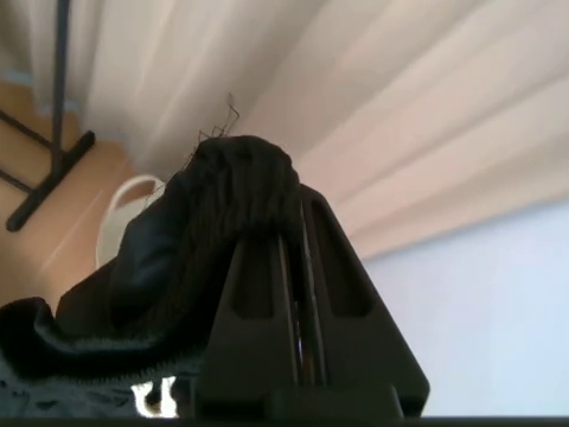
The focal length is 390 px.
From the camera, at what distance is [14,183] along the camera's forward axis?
1084 mm

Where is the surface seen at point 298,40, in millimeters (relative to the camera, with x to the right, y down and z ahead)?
(25, -323, 720)

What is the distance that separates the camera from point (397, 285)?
3.580 feet

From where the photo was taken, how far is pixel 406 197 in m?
1.006

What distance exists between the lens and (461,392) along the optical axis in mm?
756

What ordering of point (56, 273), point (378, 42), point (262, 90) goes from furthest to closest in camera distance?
point (56, 273) → point (262, 90) → point (378, 42)

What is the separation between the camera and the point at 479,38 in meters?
0.625

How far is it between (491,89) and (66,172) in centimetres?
115.5

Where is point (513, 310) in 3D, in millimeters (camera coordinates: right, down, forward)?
(443, 187, 770)

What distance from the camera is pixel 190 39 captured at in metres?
0.817

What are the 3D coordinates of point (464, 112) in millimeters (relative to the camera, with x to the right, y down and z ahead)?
(339, -192, 748)

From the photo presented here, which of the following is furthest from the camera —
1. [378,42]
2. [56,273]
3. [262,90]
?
[56,273]

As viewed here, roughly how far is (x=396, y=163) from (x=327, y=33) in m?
0.354

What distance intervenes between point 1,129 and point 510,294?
1423 millimetres

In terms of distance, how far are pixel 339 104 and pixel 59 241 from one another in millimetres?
894

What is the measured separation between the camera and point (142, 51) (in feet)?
3.117

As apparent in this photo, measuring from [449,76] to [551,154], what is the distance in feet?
0.868

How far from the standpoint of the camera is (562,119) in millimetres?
698

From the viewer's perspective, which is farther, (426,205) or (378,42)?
(426,205)

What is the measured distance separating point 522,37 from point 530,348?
0.521 meters

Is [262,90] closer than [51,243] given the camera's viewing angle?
Yes

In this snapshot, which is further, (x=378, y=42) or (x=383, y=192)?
(x=383, y=192)

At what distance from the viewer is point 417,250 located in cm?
109.9
